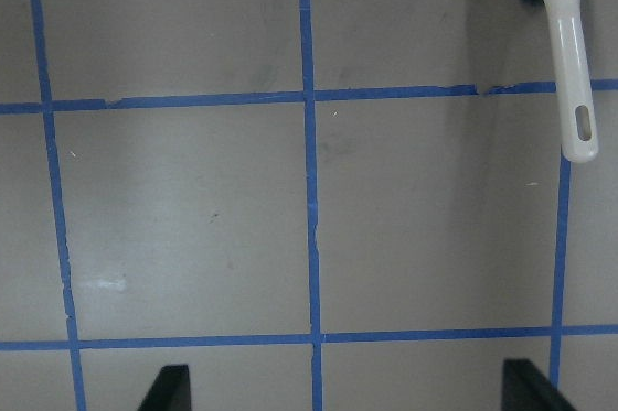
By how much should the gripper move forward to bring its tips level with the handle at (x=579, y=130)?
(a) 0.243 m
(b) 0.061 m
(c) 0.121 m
(a) 0.243 m
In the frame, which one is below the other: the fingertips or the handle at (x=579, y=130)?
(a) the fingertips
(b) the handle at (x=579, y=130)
(a) the fingertips
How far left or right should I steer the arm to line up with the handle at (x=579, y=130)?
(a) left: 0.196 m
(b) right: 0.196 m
(b) right: 0.196 m
